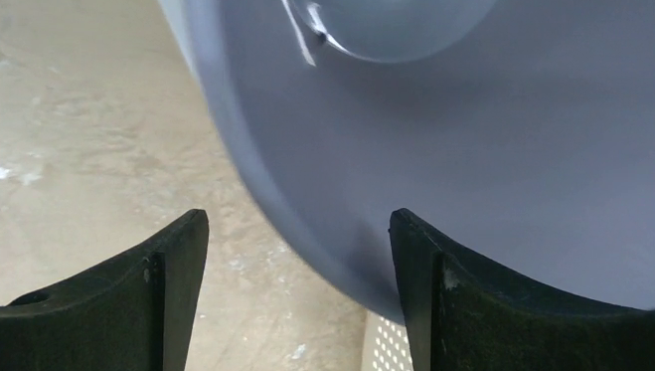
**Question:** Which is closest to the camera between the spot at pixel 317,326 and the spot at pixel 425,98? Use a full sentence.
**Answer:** Of the spot at pixel 425,98 and the spot at pixel 317,326, the one nearer the lens is the spot at pixel 425,98.

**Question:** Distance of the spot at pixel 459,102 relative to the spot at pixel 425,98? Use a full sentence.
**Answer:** Measured in 3D, the distance from the spot at pixel 425,98 to the spot at pixel 459,102 is 0.017 metres.

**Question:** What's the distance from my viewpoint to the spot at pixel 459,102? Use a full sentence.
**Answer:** Seen from the camera, the spot at pixel 459,102 lies at a depth of 0.219 metres.

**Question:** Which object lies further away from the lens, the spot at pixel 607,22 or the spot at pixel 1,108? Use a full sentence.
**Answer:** Depth comparison of the spot at pixel 607,22 and the spot at pixel 1,108: the farther is the spot at pixel 1,108.

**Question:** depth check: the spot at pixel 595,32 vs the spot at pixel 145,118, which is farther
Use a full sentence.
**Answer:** Comparing the spot at pixel 145,118 and the spot at pixel 595,32, the more distant object is the spot at pixel 145,118.

